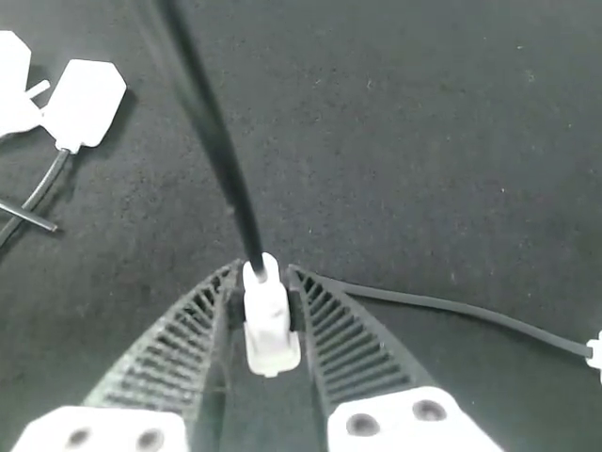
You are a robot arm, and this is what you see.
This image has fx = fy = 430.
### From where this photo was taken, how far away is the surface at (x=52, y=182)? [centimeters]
I'd say 23.9 centimeters.

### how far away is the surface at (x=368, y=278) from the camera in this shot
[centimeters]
That's 21.2 centimeters.

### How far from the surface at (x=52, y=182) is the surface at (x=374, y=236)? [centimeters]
Roughly 18.0 centimeters in a straight line.

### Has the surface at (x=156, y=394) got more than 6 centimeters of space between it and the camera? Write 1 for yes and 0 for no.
1

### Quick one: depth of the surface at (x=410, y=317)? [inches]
Somewhere near 8.0 inches.

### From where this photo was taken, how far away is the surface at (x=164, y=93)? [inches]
10.5 inches or so.

